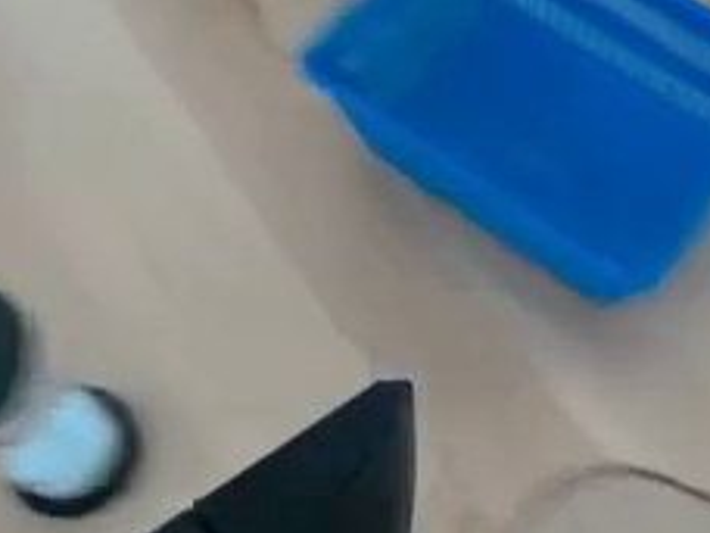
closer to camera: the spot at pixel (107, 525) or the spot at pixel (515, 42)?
the spot at pixel (107, 525)
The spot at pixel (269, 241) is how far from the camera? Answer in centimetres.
40.8 centimeters
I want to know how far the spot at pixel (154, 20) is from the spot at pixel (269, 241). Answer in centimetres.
12.4 centimeters
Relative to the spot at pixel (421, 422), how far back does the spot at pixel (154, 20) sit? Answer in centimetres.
9.3 centimeters
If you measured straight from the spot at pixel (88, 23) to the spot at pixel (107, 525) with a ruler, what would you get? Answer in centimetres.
21.9 centimeters
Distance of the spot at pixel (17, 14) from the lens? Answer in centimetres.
47.2 centimeters
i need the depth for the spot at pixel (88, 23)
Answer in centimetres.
46.5 centimeters
